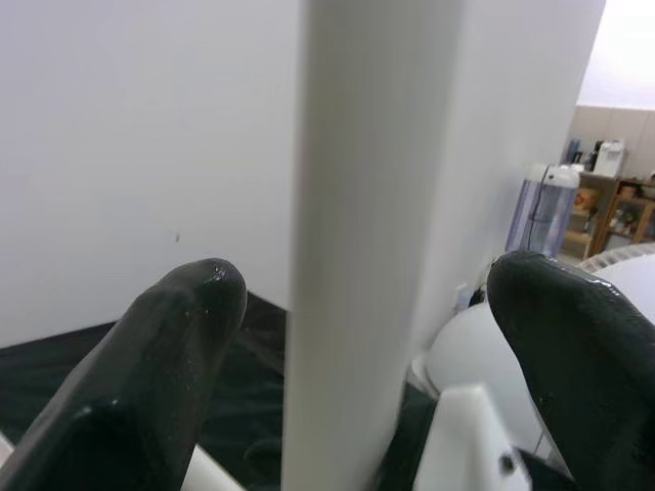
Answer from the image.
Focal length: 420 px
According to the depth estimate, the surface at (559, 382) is 7.3 cm from the camera.
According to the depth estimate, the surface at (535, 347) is 8.0 cm from the camera.
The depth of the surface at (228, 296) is 9.1 cm.
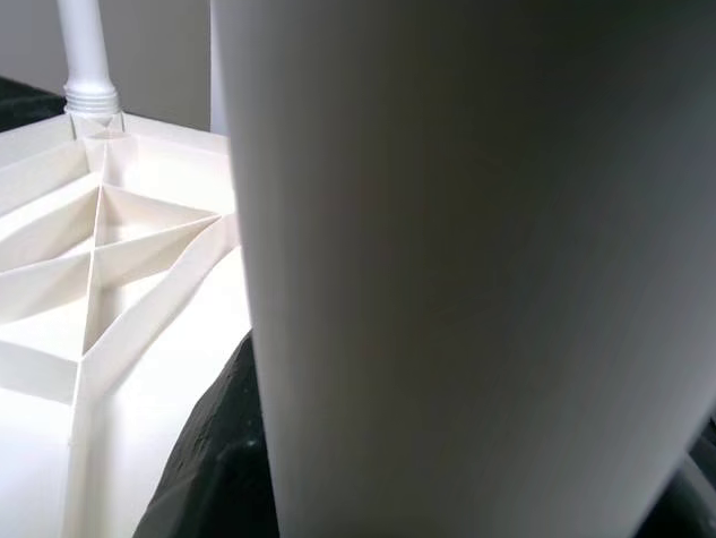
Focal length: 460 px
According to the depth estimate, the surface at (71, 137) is 43.4 cm from the camera.
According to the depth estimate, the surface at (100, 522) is 16.3 cm from the camera.
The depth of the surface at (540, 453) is 6.0 cm.
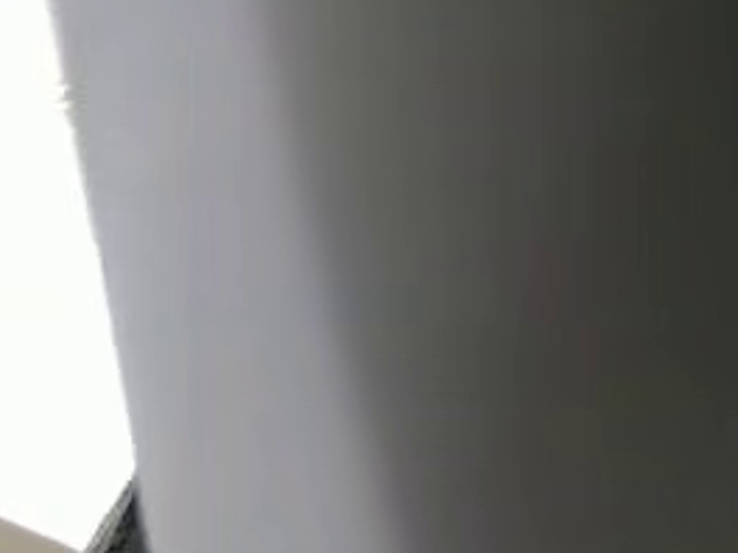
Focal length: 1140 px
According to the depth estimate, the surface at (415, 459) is 4.4 cm from the camera.
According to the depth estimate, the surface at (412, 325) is 4.2 cm from the camera.
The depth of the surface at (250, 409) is 4.8 cm.
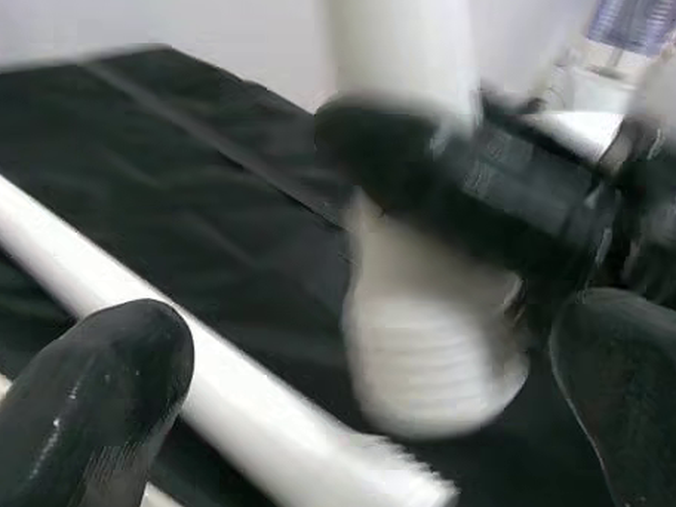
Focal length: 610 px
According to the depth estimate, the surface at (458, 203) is 12.7 cm from the camera.
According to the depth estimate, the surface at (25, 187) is 35.6 cm from the camera.
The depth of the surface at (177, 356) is 9.0 cm.
